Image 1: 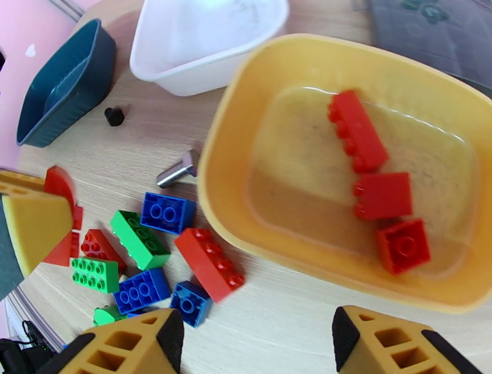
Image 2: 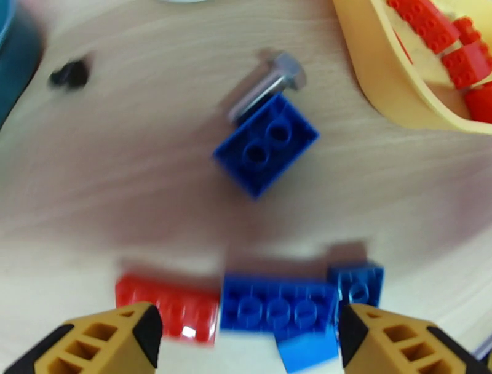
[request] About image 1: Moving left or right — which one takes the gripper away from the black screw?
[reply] Right
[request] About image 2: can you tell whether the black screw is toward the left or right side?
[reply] Left
